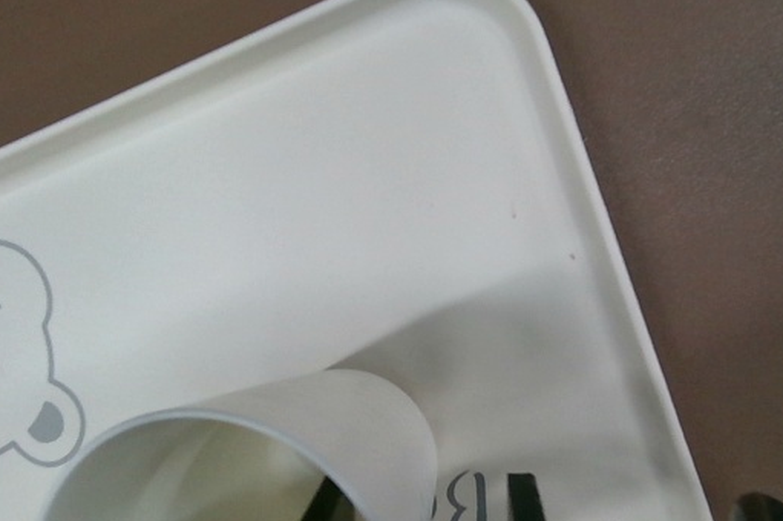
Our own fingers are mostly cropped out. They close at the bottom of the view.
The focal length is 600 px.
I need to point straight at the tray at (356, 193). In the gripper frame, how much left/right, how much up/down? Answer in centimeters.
It's 2.3 cm left and 8.6 cm up in the gripper's frame.
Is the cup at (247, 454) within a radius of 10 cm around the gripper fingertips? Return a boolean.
True
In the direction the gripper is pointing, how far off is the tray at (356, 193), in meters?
It's 0.033 m.
